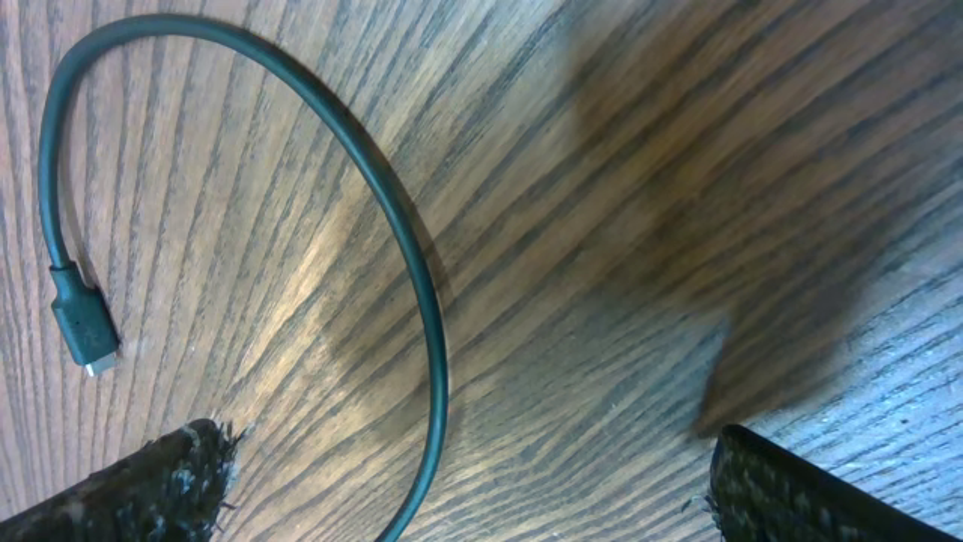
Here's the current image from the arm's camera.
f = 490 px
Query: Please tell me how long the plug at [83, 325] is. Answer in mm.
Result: Approximately 33 millimeters
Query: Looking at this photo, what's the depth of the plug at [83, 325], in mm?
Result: Approximately 154 millimeters
